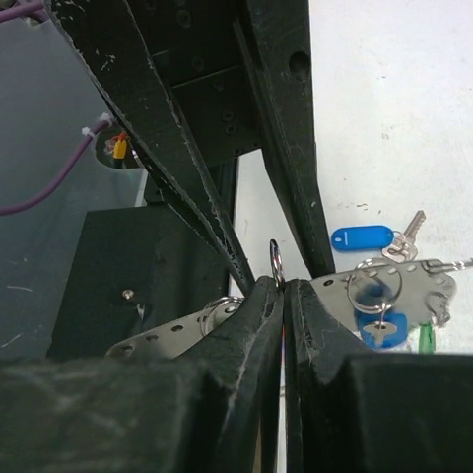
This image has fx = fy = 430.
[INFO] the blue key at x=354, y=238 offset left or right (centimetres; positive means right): +5
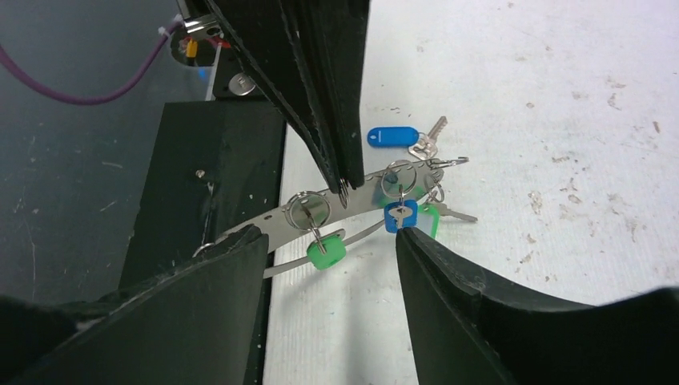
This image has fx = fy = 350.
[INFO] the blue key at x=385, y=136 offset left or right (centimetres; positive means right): +5
